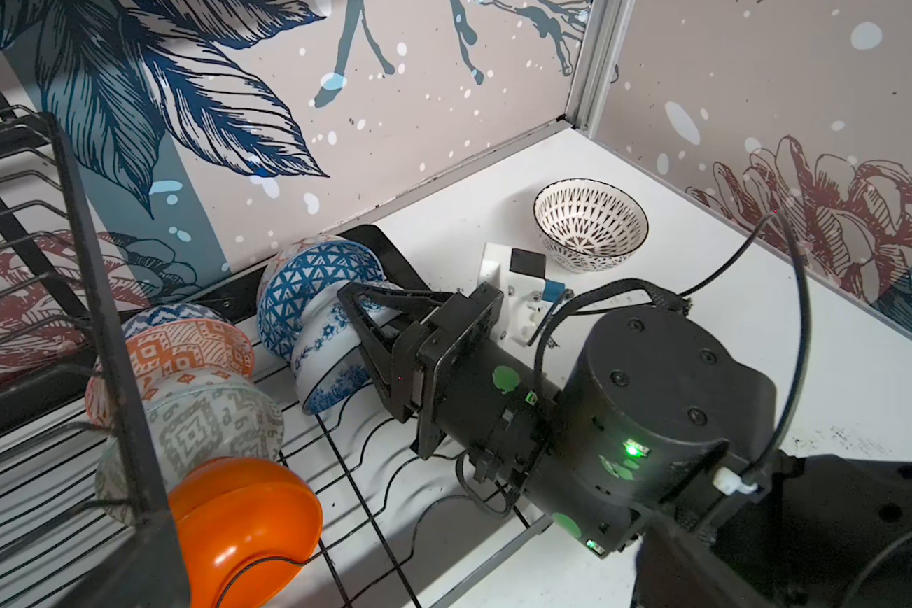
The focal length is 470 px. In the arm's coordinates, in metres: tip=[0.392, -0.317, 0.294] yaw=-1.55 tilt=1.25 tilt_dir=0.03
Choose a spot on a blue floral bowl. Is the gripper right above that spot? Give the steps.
Blue floral bowl: at (327, 366)
Going straight down, the gripper lands: below the picture
Gap right in the picture ≈ -0.049 m
Gap up in the picture ≈ 0.145 m
Picture right, in the arm's axes = (cos(yaw), sin(yaw)) = (cos(-1.55), sin(-1.55)) = (0.021, -1.000)
Picture up, in the arm's axes = (-sin(yaw), cos(yaw)) = (1.000, 0.021)
Move = gap right × picture right + gap up × picture up = -0.049 × (0.021, -1.000) + 0.145 × (1.000, 0.021) = (0.144, 0.052) m
Target = tip + move = (0.392, -0.317) + (0.144, 0.052) = (0.536, -0.265) m
Length of the move = √(0.144² + 0.052²) = 0.153 m
Lined up (within 0.02 m)? 0.153 ≥ 0.02, so no
